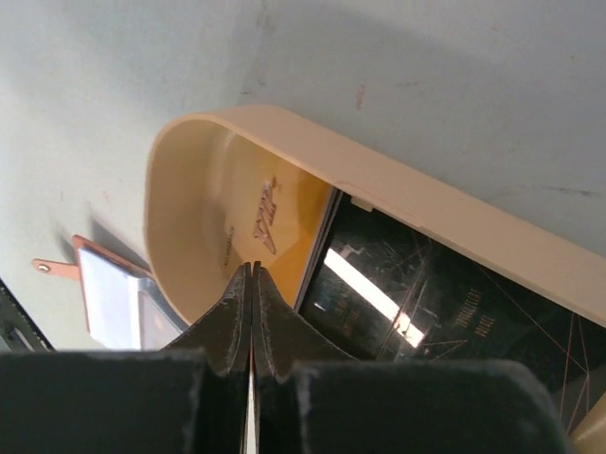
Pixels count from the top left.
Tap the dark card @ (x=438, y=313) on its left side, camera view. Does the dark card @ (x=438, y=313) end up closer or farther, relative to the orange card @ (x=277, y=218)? farther
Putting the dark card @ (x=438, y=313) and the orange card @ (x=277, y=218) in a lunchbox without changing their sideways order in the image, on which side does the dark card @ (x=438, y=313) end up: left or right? right
